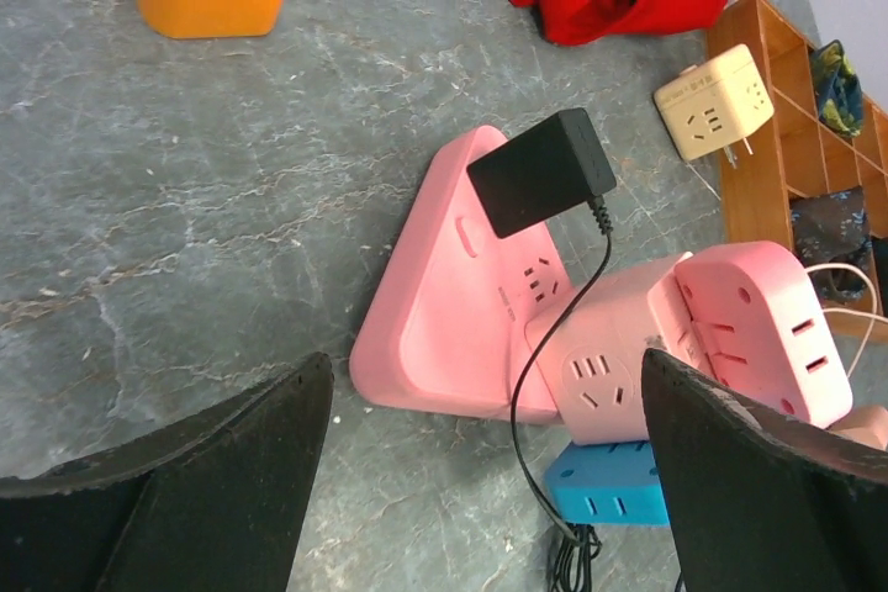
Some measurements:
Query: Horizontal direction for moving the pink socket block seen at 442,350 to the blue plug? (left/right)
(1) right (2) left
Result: 1
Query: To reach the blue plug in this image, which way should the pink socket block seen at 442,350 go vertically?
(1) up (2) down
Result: 2
